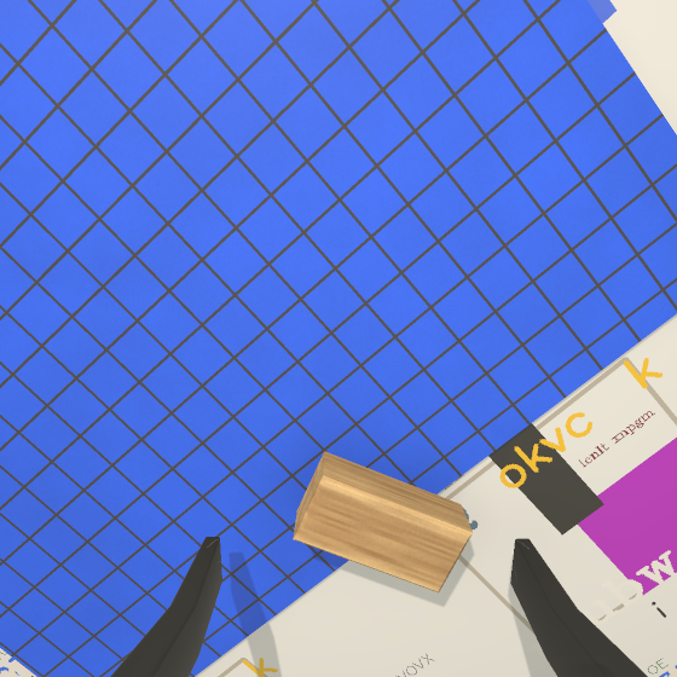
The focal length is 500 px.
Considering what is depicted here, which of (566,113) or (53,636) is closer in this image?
(566,113)

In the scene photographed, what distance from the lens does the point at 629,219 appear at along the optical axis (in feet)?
0.46

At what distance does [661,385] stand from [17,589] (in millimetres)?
222

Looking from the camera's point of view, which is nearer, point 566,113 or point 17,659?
point 566,113

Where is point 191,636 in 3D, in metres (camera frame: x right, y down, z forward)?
(-0.036, 0.074, 0.123)

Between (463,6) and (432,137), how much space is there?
32mm

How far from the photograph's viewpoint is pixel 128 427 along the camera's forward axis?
15.6 cm

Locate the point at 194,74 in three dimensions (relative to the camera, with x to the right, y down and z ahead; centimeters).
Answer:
(-3.8, -6.9, 13.1)

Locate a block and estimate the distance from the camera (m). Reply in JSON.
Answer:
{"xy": [381, 522], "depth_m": 0.145}

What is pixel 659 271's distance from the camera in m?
0.14

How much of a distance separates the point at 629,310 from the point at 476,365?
0.05 m

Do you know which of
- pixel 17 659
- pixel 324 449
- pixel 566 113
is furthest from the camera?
pixel 17 659

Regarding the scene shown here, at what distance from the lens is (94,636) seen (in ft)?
0.57

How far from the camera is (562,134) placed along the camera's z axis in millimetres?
135

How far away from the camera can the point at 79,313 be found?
0.15m

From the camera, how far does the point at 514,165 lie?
13.7 cm

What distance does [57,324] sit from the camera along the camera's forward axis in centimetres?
14.8

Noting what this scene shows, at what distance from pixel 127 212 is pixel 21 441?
0.266ft
